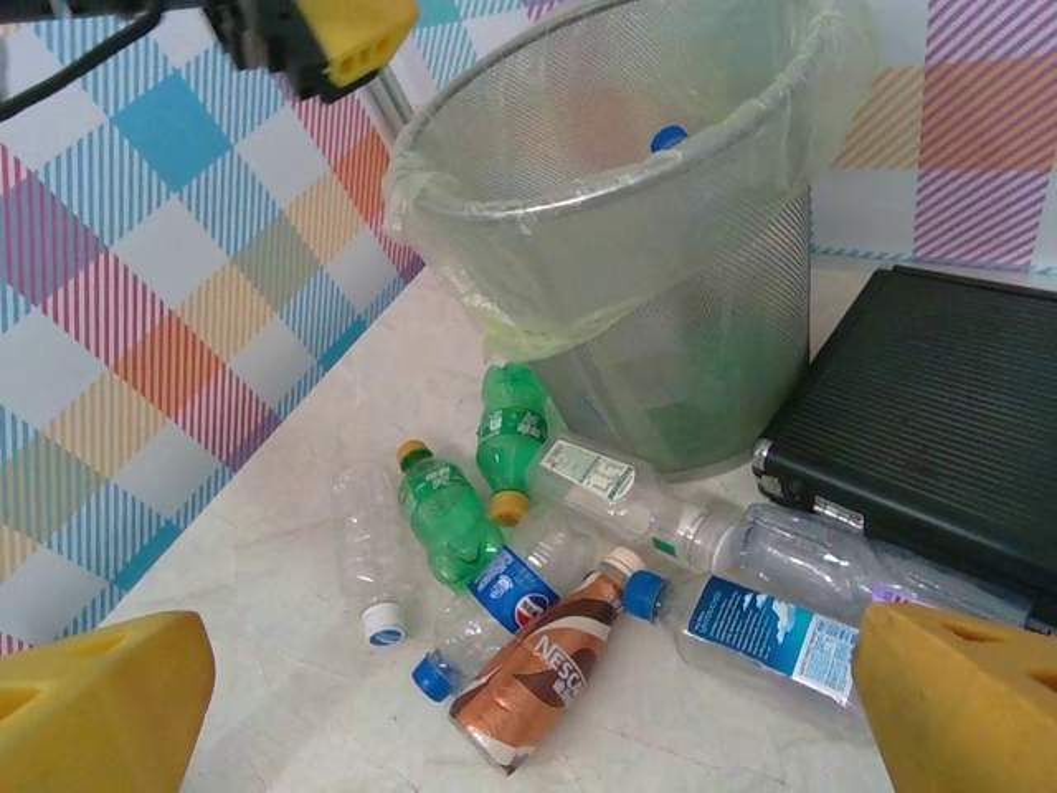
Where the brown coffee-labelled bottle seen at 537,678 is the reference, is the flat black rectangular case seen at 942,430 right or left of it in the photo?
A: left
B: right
B
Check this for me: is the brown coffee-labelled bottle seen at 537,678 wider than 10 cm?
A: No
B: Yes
A
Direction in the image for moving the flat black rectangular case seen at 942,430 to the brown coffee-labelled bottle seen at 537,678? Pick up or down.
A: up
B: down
B
